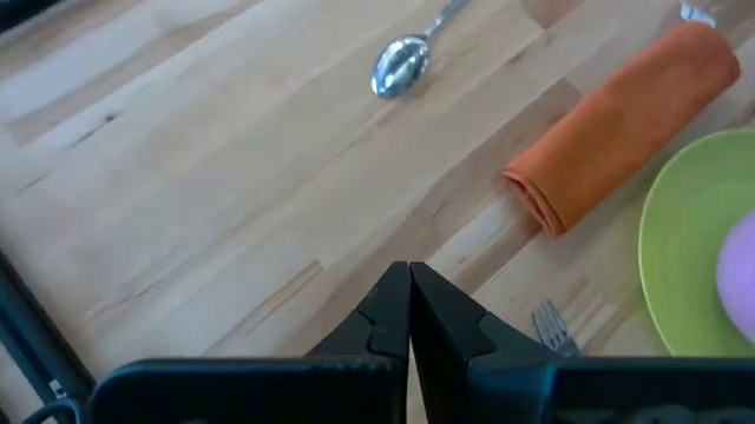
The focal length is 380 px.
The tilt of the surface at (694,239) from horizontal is 1 deg.
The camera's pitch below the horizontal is 78 deg.
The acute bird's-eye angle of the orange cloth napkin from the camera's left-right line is 39 deg.
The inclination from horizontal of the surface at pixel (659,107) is 1 deg.
